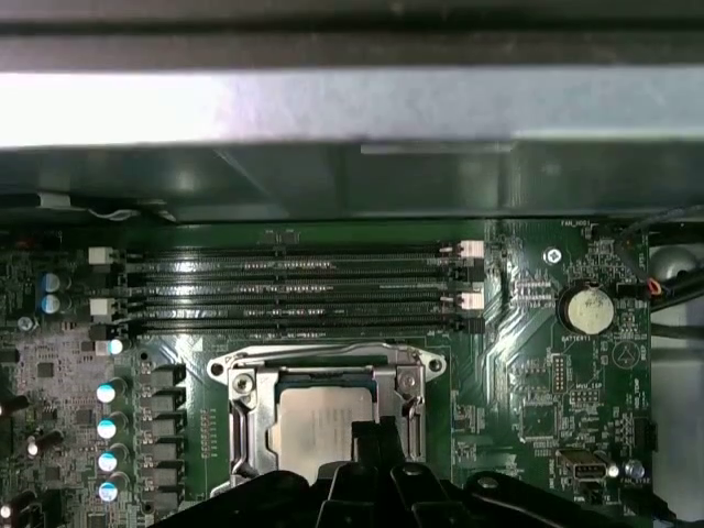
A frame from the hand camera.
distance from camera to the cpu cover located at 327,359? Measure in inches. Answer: 7.3 inches
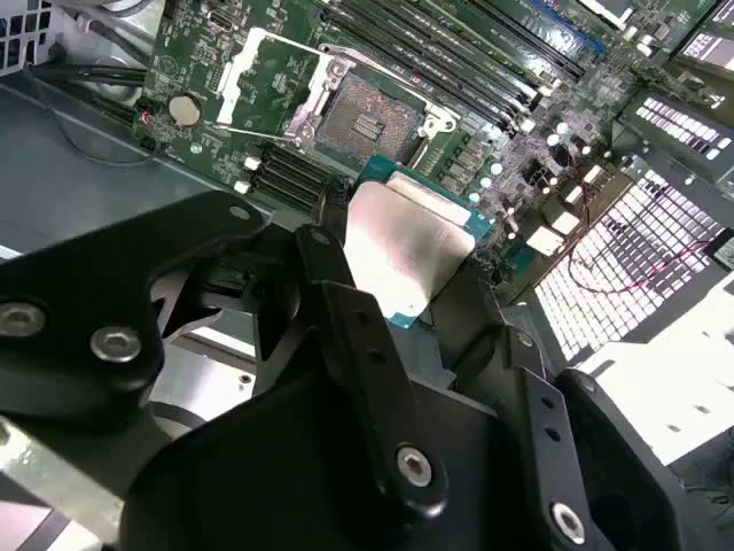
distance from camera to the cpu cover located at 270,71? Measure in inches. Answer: 11.5 inches
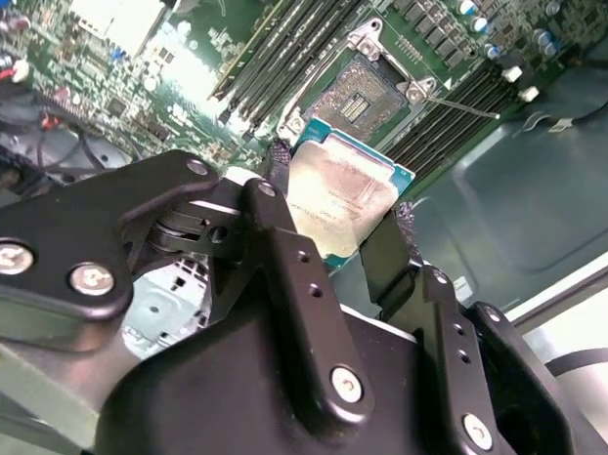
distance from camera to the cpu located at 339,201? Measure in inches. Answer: 5.7 inches
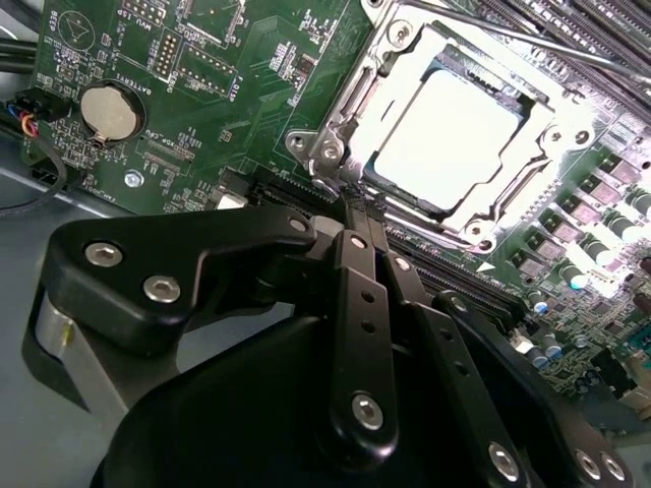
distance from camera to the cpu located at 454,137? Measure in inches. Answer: 5.8 inches
